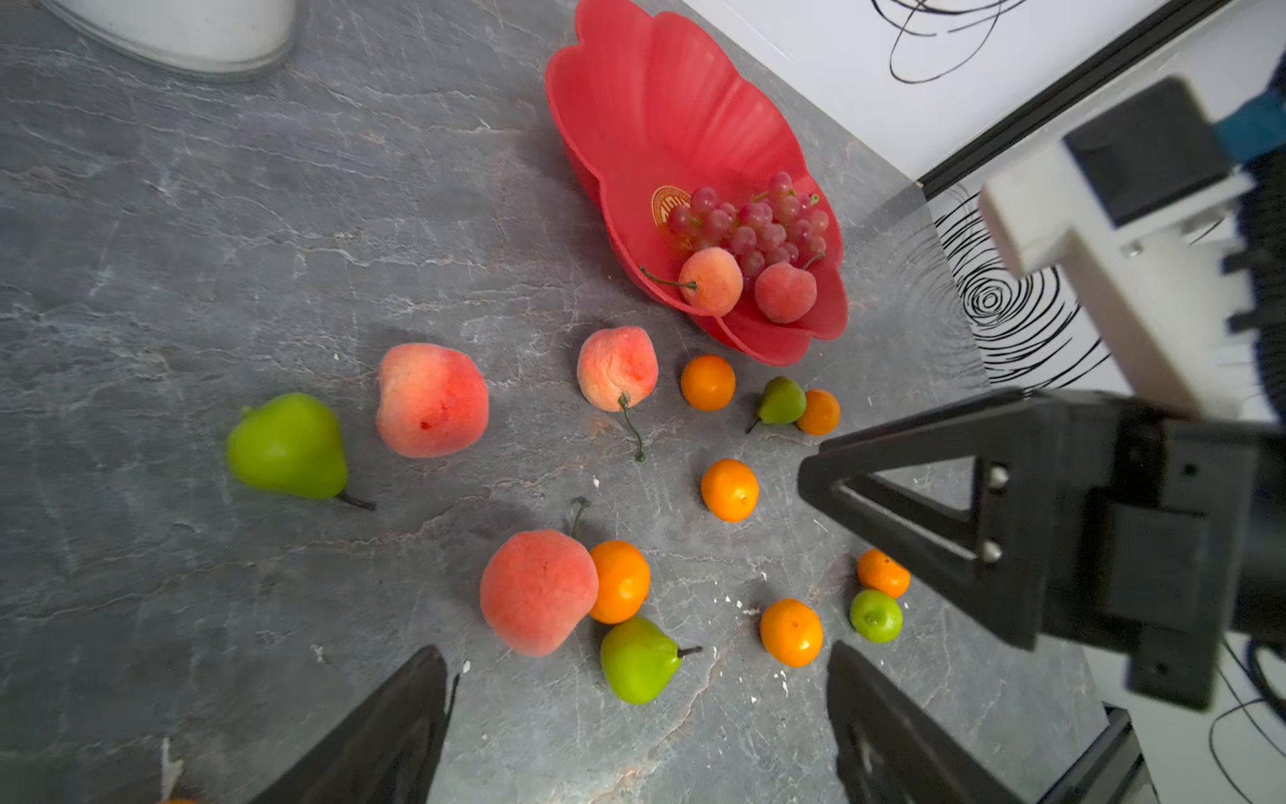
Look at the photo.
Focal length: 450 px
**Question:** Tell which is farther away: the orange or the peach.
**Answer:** The orange.

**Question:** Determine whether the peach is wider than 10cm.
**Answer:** No.

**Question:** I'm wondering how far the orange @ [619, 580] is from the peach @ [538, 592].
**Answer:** 4.2cm.

